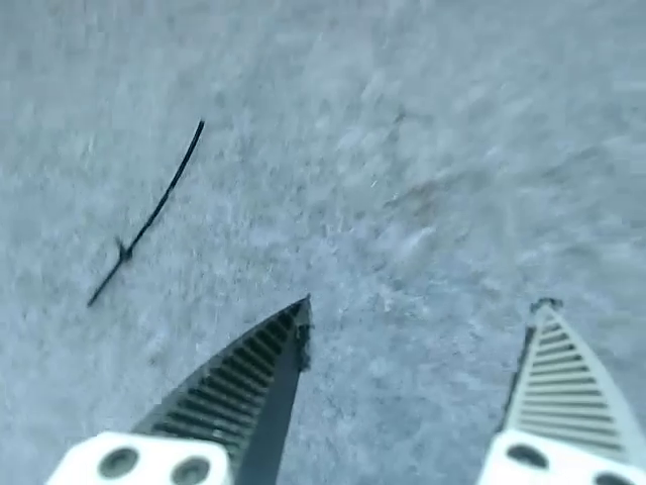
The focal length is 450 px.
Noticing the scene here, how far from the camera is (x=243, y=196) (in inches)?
8.13

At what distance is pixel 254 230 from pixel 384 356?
0.078 meters

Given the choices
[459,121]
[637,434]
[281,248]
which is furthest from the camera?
[281,248]

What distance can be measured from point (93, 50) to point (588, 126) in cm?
26.4

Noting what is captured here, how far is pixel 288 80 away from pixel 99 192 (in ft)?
0.404

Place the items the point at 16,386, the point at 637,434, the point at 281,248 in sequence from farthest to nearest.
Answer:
the point at 16,386 > the point at 281,248 > the point at 637,434

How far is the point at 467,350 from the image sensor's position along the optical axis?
0.511 ft

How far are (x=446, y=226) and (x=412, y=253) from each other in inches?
0.61

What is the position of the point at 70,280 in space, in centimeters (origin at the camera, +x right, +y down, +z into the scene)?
(-13.7, 2.1, 24.8)

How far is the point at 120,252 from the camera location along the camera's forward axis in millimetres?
235

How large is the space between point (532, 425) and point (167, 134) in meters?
0.210

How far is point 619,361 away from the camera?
13.7 cm

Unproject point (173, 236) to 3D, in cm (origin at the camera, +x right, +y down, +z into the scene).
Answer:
(-7.2, -0.2, 22.2)

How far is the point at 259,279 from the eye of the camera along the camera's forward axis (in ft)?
0.645

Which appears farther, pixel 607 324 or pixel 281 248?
pixel 281 248

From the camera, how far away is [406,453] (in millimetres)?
160

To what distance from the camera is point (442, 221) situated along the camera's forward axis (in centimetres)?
16.5

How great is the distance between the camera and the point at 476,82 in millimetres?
167

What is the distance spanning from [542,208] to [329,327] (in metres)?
0.088

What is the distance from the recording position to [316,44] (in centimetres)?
20.1

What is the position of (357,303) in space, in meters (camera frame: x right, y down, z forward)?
(0.014, 0.024, 0.175)

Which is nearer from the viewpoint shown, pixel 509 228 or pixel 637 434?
pixel 637 434

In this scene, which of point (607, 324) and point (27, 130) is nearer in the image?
point (607, 324)
